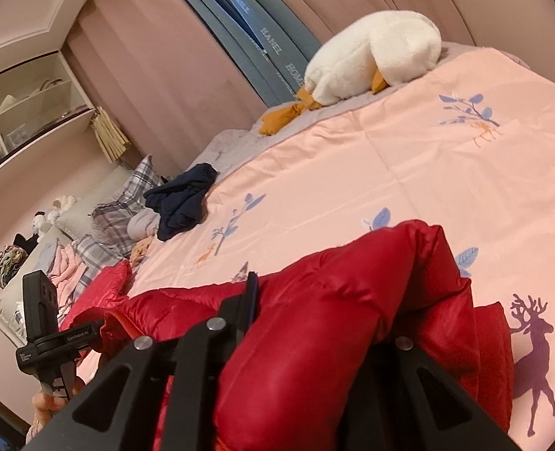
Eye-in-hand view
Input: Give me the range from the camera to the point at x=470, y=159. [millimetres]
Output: Around 236 mm.
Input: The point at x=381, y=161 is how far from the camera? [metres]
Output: Estimated at 0.381 m.
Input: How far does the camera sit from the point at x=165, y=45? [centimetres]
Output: Somewhere near 104.7 cm.
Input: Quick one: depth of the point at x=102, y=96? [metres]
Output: 1.288 m.
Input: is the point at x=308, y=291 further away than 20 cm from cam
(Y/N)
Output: N
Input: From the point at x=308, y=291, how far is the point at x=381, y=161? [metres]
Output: roughly 0.376 m
